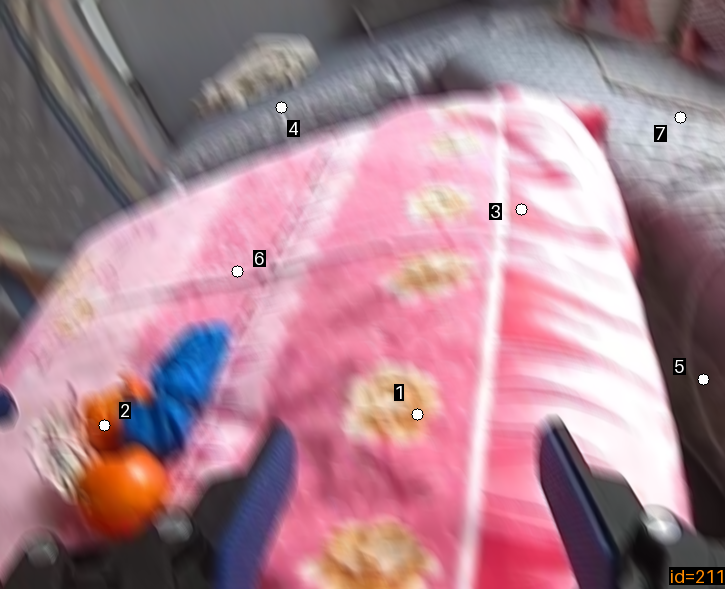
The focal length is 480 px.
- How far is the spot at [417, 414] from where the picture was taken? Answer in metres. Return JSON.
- {"result_m": 0.22}
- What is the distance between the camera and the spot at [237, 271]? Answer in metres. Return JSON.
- {"result_m": 0.40}
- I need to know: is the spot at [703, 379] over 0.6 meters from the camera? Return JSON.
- {"result": false}
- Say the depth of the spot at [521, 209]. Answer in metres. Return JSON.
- {"result_m": 0.32}
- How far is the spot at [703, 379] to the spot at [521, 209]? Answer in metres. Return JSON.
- {"result_m": 0.29}
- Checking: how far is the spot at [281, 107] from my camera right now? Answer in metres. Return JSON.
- {"result_m": 1.37}
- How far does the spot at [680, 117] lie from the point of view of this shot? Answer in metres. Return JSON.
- {"result_m": 0.56}
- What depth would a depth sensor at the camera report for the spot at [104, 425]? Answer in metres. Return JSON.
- {"result_m": 0.29}
